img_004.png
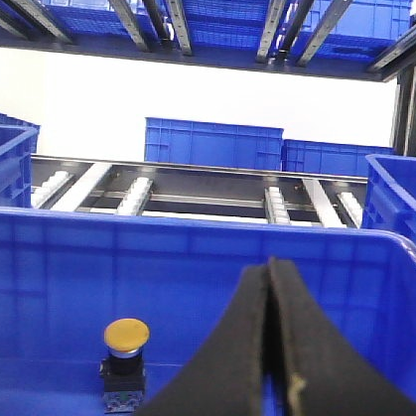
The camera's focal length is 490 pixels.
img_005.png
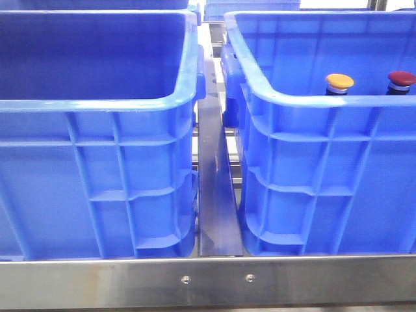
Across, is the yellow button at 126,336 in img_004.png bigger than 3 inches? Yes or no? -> no
